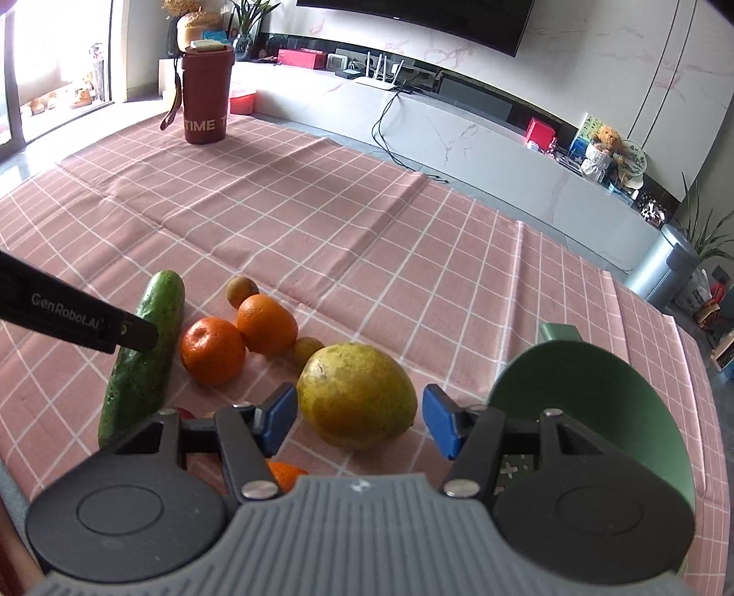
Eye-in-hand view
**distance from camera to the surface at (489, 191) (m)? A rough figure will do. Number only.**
1.50

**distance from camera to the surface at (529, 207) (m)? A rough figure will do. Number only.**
1.46

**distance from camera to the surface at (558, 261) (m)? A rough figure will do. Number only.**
0.42

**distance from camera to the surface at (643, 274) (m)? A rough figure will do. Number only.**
1.12

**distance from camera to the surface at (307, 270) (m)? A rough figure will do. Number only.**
0.30

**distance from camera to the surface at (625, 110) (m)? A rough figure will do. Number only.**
1.09

